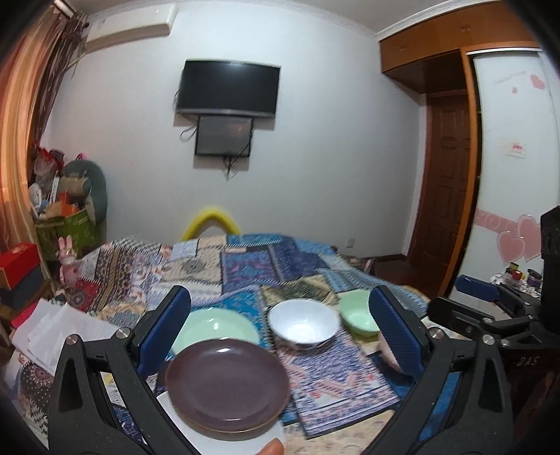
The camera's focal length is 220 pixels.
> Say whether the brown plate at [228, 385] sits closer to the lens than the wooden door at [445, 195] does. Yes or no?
yes
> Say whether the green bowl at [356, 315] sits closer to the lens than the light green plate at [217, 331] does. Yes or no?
no
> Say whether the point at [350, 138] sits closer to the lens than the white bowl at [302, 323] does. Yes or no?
no
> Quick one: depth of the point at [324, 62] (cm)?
145 cm, roughly.
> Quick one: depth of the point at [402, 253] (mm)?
About 2314 mm from the camera.
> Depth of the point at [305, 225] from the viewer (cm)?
That's 184 cm.
